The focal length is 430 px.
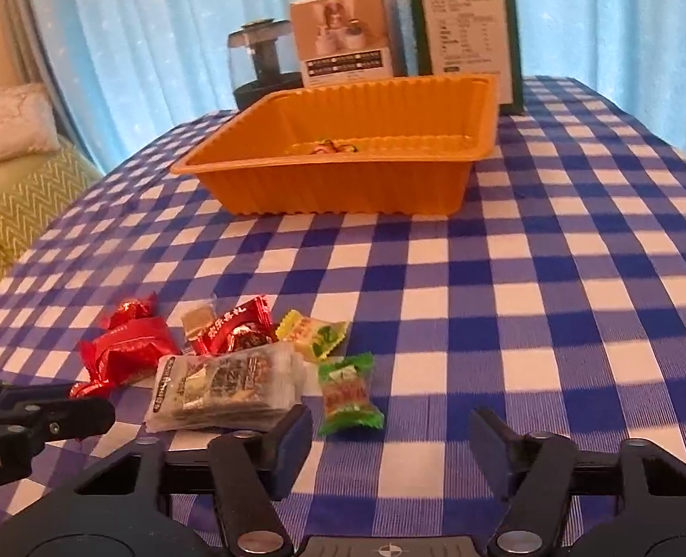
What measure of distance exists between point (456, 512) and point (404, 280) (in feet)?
0.512

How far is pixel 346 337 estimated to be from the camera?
0.247m

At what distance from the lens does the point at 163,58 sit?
1012 millimetres

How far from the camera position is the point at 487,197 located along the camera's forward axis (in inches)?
13.47

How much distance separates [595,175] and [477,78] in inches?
6.22

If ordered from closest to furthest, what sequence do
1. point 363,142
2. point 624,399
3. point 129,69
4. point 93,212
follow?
point 624,399
point 363,142
point 93,212
point 129,69

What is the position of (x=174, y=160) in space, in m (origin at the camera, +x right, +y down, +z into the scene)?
(-0.255, -0.179, 0.616)

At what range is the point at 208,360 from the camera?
0.224 m

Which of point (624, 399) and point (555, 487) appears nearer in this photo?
point (555, 487)

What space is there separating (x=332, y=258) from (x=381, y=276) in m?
0.044

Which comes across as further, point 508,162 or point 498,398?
point 508,162

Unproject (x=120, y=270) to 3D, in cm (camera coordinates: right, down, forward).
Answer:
(-20.9, -1.1, 37.8)

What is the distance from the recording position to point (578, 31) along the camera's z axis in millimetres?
607

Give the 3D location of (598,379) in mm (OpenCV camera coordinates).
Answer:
(122, 47, 182)

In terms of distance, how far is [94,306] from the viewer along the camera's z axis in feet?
1.113

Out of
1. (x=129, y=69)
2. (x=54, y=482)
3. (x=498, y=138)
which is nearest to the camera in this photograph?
(x=54, y=482)

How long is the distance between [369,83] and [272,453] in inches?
17.41

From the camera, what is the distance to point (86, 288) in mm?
367

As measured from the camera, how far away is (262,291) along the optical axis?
300 mm

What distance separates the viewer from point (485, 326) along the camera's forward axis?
9.06 inches

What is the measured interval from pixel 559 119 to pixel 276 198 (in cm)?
35.3

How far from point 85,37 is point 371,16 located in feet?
3.593

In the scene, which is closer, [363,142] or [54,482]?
[54,482]
